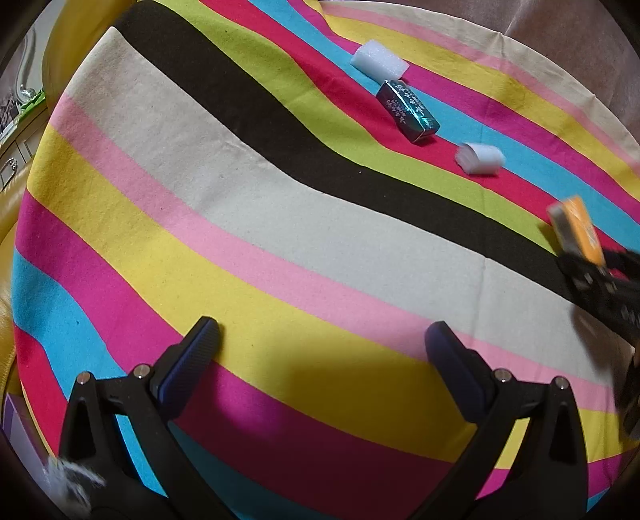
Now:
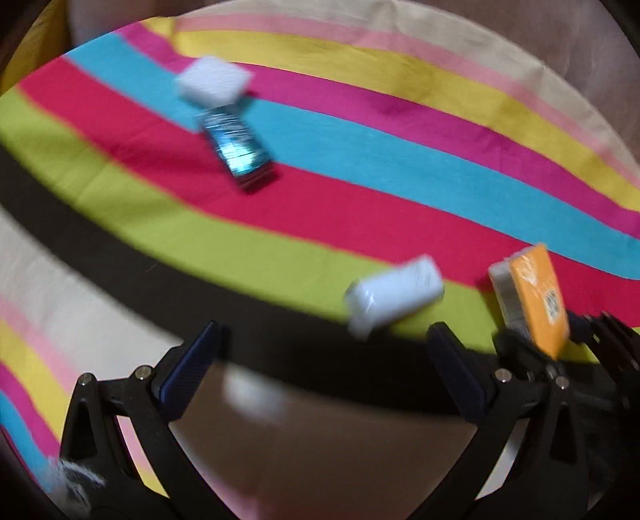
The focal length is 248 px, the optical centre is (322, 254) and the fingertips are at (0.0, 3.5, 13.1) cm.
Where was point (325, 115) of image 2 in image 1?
[456, 109]
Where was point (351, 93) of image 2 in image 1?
[474, 97]
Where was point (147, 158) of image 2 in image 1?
[347, 97]
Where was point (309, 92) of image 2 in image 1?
[444, 89]
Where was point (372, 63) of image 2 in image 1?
[487, 78]
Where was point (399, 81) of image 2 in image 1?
[505, 94]
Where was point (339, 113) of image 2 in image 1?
[465, 110]
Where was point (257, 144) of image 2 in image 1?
[428, 113]
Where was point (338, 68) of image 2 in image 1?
[464, 76]
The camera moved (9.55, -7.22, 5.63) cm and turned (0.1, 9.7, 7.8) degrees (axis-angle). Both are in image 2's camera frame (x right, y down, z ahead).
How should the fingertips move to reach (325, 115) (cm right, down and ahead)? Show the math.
In image 1: (456, 109)
Lens distortion: too large to triangulate
Estimated depth ≈ 19.4 cm
Right of the camera ≈ 0.2 cm
Down from the camera ≈ -12.3 cm
From the fingertips = (right, down, depth) − fingertips = (0.2, -12.3, 19.4) − (0.0, 3.5, 13.1) = (0.2, -15.8, 6.3) cm
Would the fingertips close on that exact spot? no
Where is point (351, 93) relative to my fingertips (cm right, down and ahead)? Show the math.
In image 1: (474, 97)
Lens distortion: too large to triangulate
Estimated depth ≈ 19.4 cm
Right of the camera ≈ 2.7 cm
Down from the camera ≈ -14.9 cm
From the fingertips = (right, down, depth) − fingertips = (2.7, -14.9, 19.4) − (0.0, 3.5, 13.1) = (2.7, -18.4, 6.3) cm
Would the fingertips close on that exact spot? no
